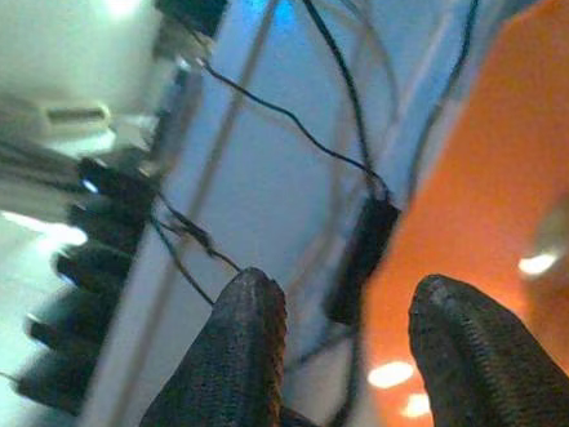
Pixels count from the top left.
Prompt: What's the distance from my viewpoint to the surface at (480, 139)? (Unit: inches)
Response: 10.2

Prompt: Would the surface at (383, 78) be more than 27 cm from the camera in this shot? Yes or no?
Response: yes

